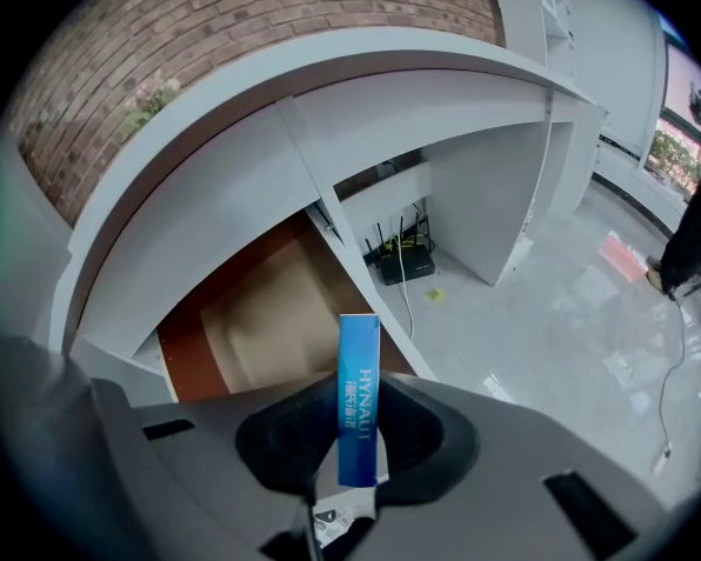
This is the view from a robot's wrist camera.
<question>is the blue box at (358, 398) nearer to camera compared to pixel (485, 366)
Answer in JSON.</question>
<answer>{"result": true}</answer>
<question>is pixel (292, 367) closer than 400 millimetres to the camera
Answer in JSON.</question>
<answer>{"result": true}</answer>
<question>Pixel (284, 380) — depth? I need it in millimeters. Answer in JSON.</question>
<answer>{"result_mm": 253}</answer>
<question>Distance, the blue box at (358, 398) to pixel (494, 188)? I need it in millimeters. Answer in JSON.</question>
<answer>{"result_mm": 688}</answer>
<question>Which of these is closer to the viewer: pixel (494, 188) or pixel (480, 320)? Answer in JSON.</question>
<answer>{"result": "pixel (494, 188)"}</answer>
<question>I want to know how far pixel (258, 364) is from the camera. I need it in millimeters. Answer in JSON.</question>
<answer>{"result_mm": 263}</answer>
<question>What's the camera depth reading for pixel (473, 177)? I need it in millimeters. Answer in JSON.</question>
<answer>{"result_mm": 495}</answer>
